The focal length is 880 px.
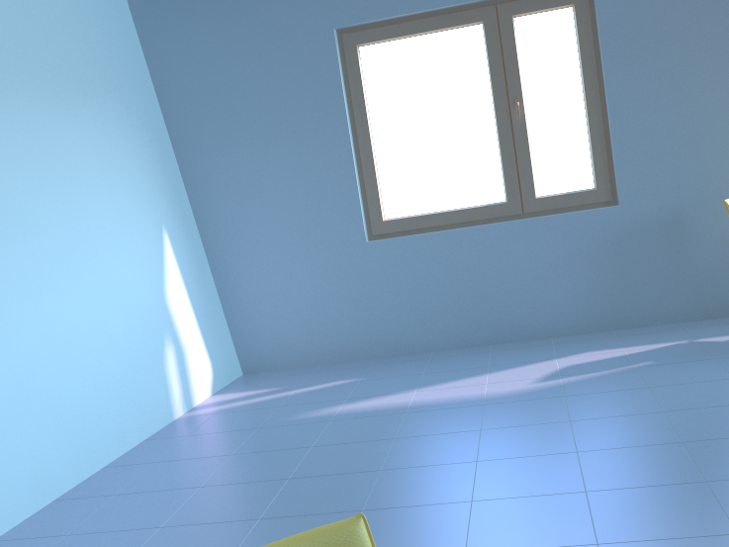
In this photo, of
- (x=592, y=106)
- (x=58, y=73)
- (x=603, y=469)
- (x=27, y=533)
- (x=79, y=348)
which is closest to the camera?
(x=603, y=469)

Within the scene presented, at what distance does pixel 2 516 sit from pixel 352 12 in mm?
3354

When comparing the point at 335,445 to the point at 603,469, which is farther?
the point at 335,445

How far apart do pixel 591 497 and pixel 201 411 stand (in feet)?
8.25

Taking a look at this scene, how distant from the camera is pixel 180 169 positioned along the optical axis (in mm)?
5416

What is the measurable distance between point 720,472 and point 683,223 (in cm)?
254

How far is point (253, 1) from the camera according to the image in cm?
522

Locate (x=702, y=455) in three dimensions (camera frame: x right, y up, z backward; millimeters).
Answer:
(1103, -594, -2854)

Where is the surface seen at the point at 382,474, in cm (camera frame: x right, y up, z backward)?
(6, -73, -315)

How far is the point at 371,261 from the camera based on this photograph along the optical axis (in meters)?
5.28

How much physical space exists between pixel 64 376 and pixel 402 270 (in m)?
2.24

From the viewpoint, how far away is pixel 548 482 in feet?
9.27

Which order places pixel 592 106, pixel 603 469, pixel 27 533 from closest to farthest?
pixel 603 469 < pixel 27 533 < pixel 592 106

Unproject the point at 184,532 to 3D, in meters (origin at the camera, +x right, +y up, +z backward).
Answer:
(-0.59, -0.86, -2.87)

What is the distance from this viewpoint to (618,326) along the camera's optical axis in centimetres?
509

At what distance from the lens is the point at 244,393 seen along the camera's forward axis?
16.2 ft

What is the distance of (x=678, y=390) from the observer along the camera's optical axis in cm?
366

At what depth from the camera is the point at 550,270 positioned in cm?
512

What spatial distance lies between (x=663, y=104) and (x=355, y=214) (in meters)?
1.84

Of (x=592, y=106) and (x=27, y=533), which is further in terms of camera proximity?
(x=592, y=106)

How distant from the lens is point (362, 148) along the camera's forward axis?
17.3 feet

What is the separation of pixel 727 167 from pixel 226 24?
3.00 m

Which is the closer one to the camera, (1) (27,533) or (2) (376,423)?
(1) (27,533)
